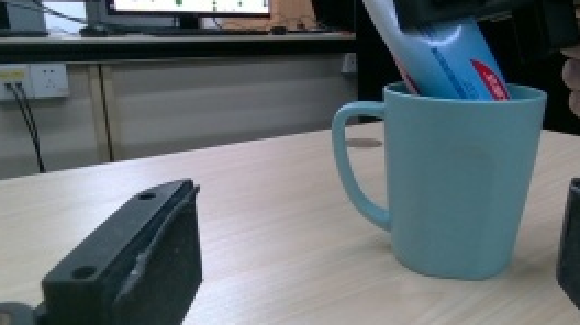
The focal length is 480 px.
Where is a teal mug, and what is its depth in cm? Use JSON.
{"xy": [460, 143], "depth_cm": 23.5}
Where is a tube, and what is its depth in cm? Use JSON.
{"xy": [447, 62], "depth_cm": 23.8}
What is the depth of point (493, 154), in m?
0.237
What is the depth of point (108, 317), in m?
0.061
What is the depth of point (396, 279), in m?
0.264
